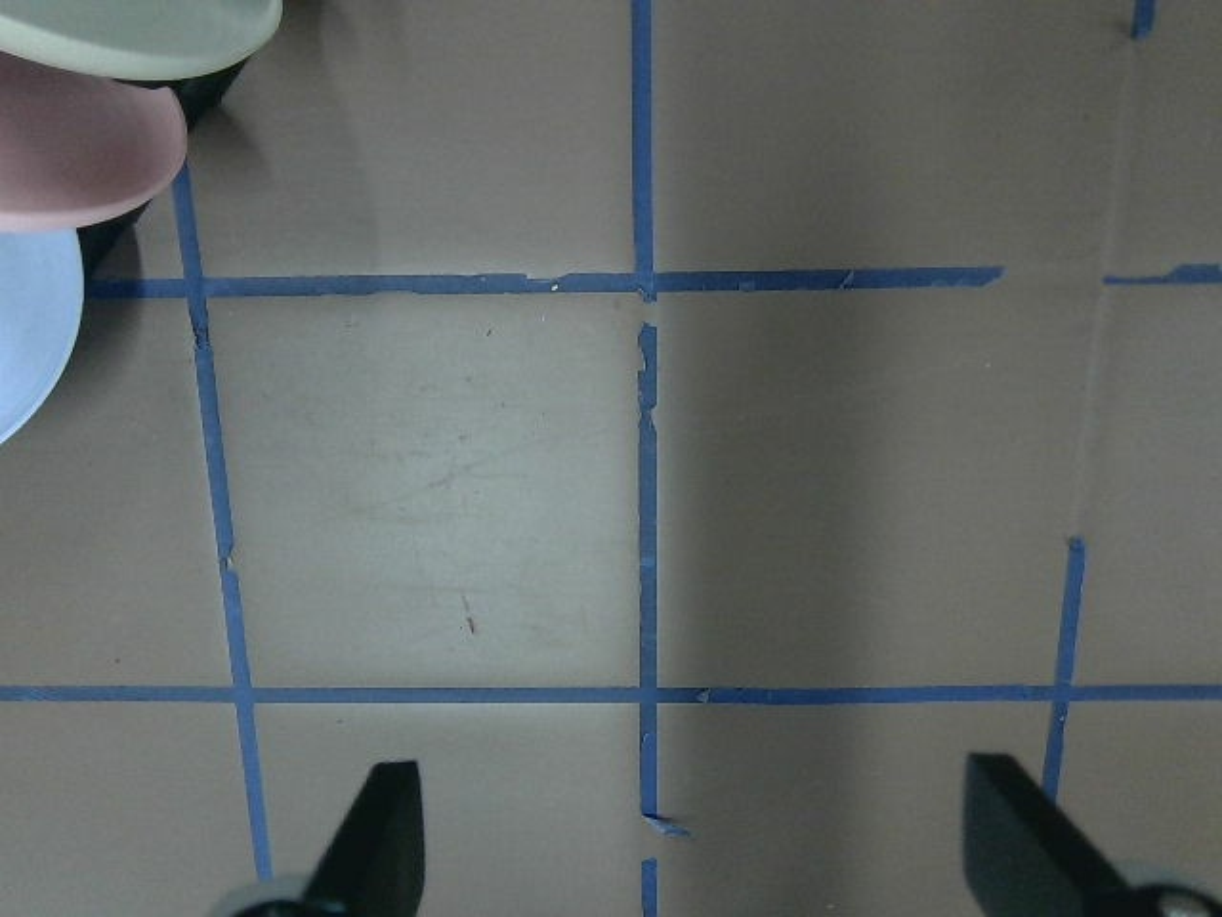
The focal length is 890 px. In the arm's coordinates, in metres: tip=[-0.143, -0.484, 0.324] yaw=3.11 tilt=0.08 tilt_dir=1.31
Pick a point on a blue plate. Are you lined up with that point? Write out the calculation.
Blue plate: pixel (29, 335)
Going straight down, the gripper lands at: (653, 450)
Error right in the image ≈ -0.316 m
Error up in the image ≈ 0.070 m
Image right, in the arm's axes = (cos(yaw), sin(yaw)) = (cos(3.11), sin(3.11)) = (-1.000, 0.032)
Image up, in the arm's axes = (-sin(yaw), cos(yaw)) = (-0.032, -1.000)
Move = error right × image right + error up × image up = -0.316 × (-1.000, 0.032) + 0.070 × (-0.032, -1.000) = (0.314, -0.080) m
New position = tip + move = (-0.143, -0.484) + (0.314, -0.080) = (0.171, -0.564) m
Distance to move = √(0.314² + (-0.080)²) = 0.324 m
Lined up (within 0.02 m)? 0.324 ≥ 0.02, so no
